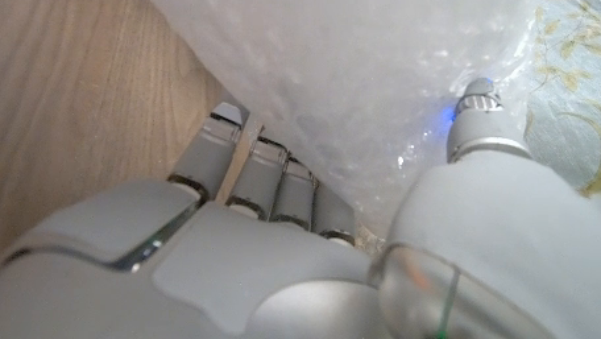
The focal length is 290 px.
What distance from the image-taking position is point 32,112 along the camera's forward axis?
0.459 feet

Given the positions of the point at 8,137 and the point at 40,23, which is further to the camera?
the point at 40,23

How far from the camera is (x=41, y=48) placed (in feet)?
0.512

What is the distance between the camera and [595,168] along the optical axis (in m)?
0.367

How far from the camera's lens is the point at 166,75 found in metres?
0.242

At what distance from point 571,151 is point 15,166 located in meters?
0.549

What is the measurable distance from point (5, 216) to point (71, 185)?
0.028 meters

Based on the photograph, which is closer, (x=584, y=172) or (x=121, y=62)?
(x=121, y=62)

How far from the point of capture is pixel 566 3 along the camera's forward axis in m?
0.453

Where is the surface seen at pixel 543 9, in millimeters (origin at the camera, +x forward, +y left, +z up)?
(463, -406, 246)

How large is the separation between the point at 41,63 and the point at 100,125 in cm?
3.7

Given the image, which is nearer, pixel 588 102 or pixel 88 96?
pixel 88 96

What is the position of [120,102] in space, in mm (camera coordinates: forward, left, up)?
(189, 114, 40)

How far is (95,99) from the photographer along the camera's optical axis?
173 millimetres

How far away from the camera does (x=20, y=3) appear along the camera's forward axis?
0.510 ft

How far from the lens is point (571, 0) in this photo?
45.1 centimetres

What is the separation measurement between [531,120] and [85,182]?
0.518 meters
